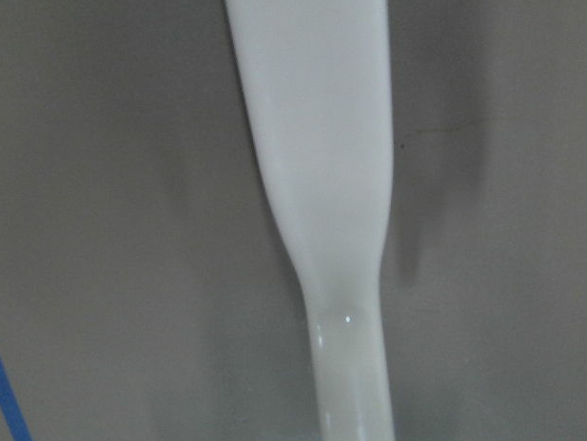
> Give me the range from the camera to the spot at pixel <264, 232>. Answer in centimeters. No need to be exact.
about 19 centimeters
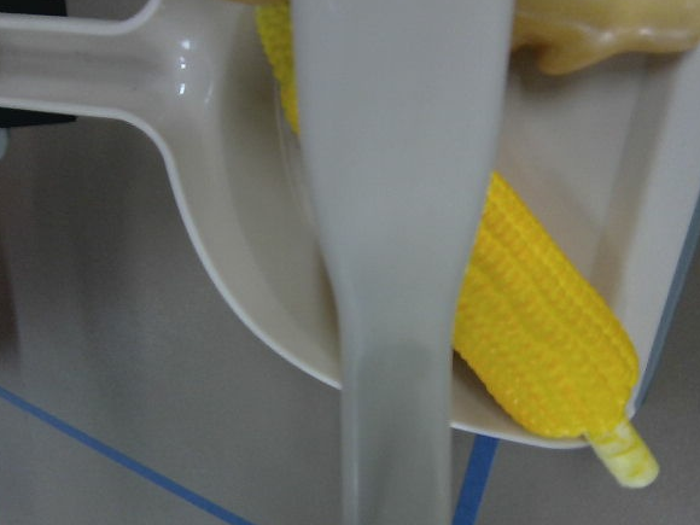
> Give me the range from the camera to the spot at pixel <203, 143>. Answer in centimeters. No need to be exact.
about 20 centimeters
